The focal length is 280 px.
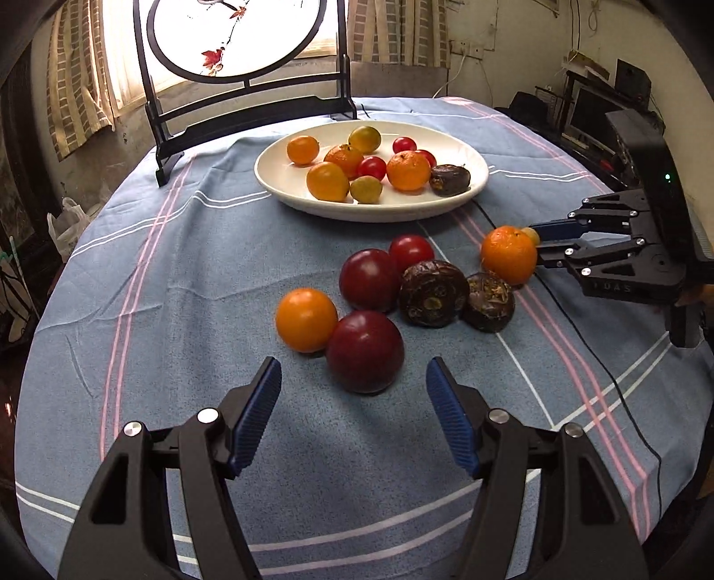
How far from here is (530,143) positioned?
0.410 meters

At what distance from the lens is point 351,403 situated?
0.436 ft

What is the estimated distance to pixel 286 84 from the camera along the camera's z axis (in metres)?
0.356

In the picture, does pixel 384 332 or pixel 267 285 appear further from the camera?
pixel 267 285

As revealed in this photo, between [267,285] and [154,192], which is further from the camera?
[154,192]

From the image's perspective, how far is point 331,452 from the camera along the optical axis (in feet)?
0.376

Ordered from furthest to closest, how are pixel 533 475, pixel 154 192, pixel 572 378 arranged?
1. pixel 154 192
2. pixel 572 378
3. pixel 533 475

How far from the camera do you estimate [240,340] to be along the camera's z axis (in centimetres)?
15.9

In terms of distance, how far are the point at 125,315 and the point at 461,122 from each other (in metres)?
0.651

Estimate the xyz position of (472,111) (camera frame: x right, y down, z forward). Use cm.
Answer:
(31.1, -47.4, 54.8)

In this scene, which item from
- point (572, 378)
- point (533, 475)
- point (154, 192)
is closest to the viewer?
point (533, 475)

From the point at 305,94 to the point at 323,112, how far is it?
70.9 cm

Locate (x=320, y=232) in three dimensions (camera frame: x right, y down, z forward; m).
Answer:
(-0.027, -0.051, 0.227)

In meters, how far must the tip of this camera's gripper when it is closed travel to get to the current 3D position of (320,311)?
0.033

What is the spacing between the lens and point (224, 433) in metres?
0.068

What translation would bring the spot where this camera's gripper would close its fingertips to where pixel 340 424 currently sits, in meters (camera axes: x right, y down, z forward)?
(-0.006, 0.030, -0.006)

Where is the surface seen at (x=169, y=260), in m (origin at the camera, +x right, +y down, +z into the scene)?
(-0.168, -0.030, 0.210)

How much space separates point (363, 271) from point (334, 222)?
0.318 ft

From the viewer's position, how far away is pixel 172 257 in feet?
0.632

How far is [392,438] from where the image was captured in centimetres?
11.9

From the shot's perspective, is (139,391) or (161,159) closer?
(139,391)

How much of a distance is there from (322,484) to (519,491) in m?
0.091

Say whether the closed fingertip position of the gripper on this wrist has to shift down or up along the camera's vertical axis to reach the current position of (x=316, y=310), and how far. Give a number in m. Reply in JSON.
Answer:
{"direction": "up", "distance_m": 0.026}

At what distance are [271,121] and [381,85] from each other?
0.847 metres

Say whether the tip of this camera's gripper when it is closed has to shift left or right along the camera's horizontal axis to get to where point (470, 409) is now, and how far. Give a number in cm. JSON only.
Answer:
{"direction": "right", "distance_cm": 3.8}

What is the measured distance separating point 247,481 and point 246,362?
7.0 cm

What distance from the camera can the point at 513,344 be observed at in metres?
0.152
